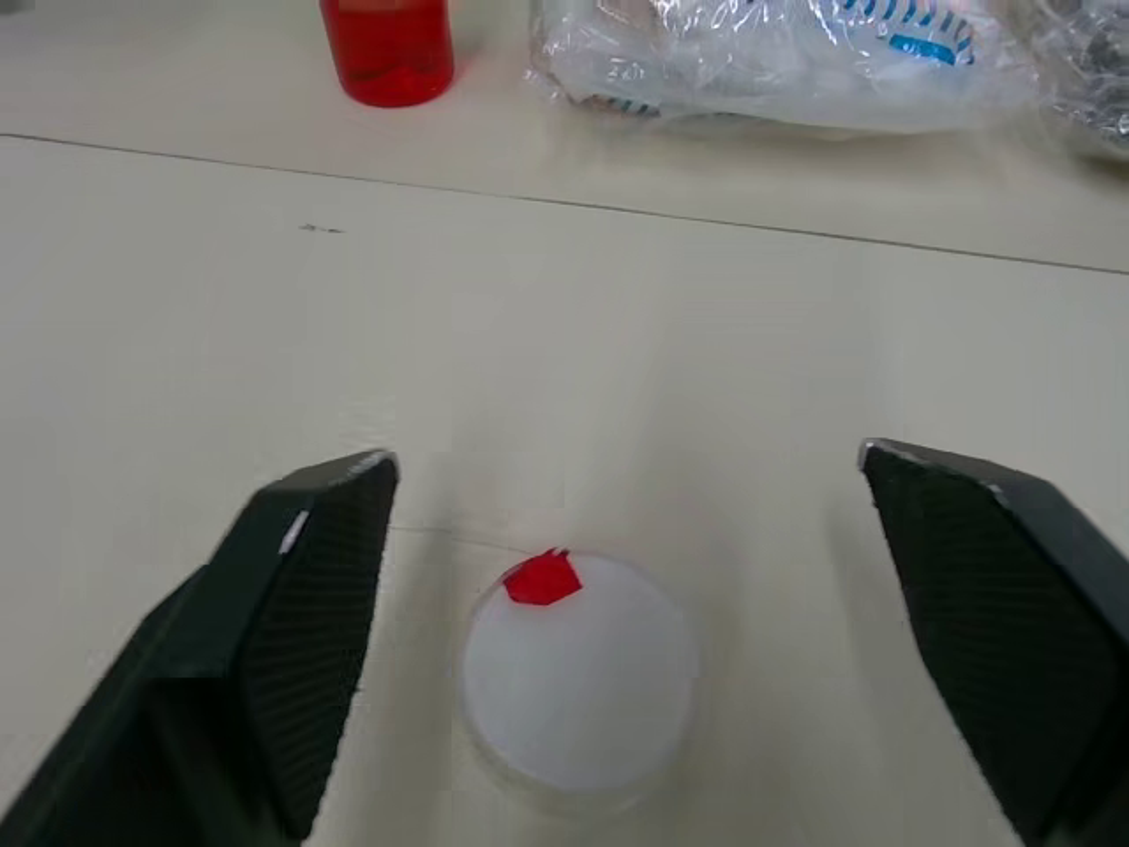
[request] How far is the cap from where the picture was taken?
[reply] Depth: 108 mm.
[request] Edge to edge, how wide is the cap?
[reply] 37 mm
